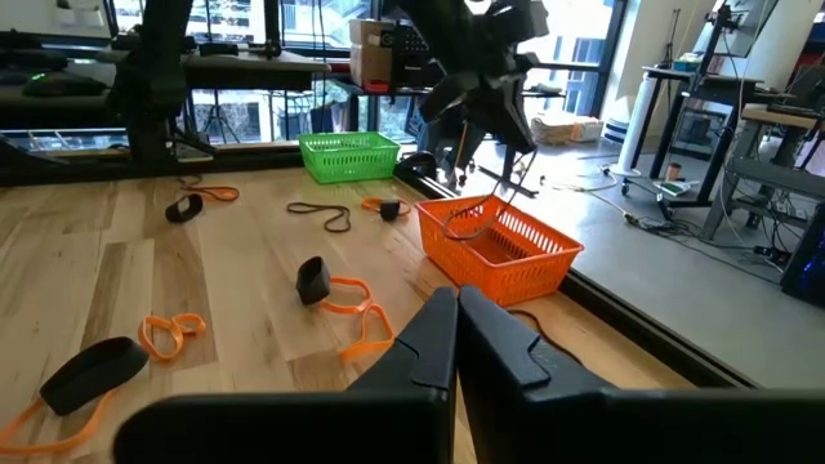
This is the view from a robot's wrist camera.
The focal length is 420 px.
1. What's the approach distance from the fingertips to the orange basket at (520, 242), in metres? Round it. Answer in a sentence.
Counting only the direction the gripper points, the orange basket at (520, 242) is ahead of the jaw tips by 0.34 metres.
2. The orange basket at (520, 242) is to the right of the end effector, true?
yes
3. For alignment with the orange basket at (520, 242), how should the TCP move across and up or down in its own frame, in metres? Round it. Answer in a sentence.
Aligning the claw with the orange basket at (520, 242) in the gripper's frame takes 0.10 metres to the right and 0.12 metres down.
